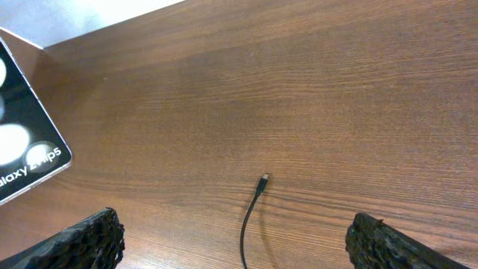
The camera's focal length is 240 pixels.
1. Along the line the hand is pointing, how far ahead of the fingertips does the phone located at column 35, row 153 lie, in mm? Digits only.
101
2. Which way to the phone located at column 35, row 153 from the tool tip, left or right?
left
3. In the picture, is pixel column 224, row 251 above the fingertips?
no
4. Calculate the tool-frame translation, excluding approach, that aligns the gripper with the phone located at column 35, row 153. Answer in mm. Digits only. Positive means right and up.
(-167, -26)
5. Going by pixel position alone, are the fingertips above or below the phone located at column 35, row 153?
below
